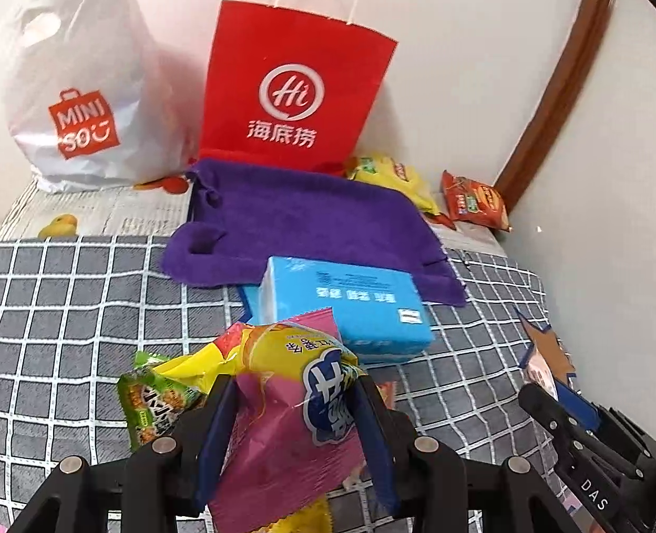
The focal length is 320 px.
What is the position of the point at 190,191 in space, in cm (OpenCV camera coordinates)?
(-19.2, -11.1, 42.1)

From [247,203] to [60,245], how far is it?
0.251 metres

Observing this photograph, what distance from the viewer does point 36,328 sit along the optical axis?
208 mm

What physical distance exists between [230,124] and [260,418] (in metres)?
0.410

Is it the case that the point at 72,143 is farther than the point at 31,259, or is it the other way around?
the point at 72,143

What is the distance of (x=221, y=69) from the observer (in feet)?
1.113

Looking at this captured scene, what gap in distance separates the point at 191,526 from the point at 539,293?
2.333 feet

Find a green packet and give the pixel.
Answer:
(153, 399)

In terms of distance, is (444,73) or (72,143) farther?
(444,73)

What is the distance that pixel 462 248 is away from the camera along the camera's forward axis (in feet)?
1.787

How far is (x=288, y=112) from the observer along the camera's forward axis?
0.407 m

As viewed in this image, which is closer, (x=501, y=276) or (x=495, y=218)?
(x=501, y=276)

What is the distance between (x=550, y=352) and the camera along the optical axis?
43.2cm

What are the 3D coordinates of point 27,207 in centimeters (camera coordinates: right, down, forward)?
(-41.3, -9.9, 30.0)

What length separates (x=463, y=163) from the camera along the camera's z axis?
676 millimetres

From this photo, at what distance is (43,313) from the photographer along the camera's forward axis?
0.221m

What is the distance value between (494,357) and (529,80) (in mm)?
610

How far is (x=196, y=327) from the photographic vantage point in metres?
0.278
